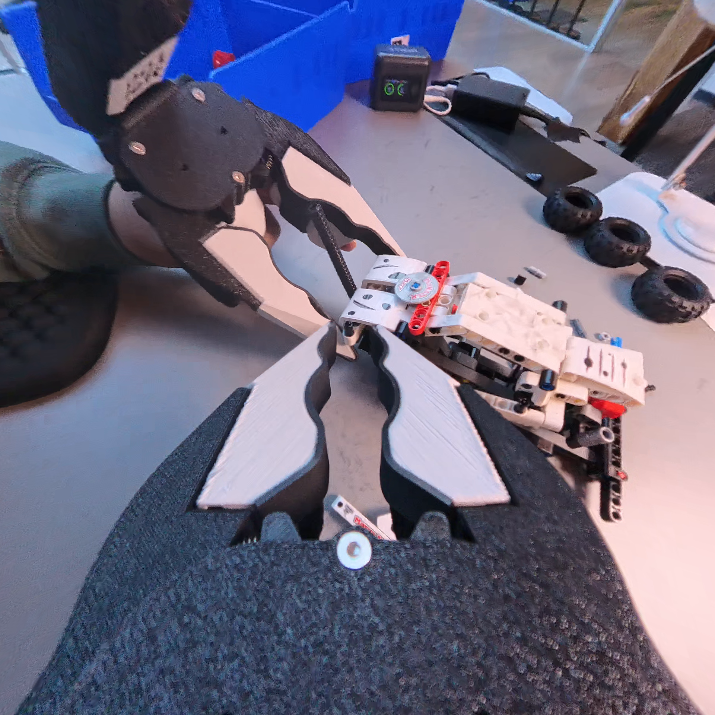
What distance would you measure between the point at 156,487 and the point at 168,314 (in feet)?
0.702

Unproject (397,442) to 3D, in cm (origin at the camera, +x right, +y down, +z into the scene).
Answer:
(1.0, 2.2, 7.7)

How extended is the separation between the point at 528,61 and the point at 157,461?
12.504ft

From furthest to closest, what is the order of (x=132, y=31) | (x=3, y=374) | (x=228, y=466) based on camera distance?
(x=3, y=374) > (x=132, y=31) > (x=228, y=466)

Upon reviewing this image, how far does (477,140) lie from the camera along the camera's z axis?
41.3 centimetres

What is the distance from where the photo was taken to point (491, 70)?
114.6cm

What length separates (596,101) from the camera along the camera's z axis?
2216 millimetres

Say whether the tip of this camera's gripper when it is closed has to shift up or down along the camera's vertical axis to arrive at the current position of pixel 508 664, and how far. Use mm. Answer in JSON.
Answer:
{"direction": "down", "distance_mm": 55}

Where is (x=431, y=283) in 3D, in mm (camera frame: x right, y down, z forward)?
(41, -41, 167)

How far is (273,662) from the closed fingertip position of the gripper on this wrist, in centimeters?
12.6

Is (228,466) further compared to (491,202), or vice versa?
(491,202)

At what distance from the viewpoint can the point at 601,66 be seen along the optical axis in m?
2.593

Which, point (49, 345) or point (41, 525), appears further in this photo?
point (49, 345)

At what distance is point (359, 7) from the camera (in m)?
0.390

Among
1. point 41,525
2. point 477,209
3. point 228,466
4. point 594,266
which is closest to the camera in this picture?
point 228,466

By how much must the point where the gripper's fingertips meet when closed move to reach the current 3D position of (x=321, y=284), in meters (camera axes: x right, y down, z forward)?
(-0.032, -0.051, 0.115)

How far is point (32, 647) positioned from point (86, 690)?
185 millimetres

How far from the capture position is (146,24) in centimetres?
9.6

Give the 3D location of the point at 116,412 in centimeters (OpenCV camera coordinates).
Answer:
(-16.1, 3.6, 19.9)

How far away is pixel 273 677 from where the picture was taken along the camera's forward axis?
0.039 metres

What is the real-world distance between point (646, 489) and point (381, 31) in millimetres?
629

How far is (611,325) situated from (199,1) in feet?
2.027

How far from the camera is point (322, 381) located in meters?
0.102

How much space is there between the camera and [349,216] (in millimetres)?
184

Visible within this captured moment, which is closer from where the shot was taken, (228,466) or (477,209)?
(228,466)

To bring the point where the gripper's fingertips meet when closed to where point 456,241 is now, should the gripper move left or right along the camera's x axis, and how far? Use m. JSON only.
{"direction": "right", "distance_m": 0.102}

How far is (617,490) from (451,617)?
206 mm
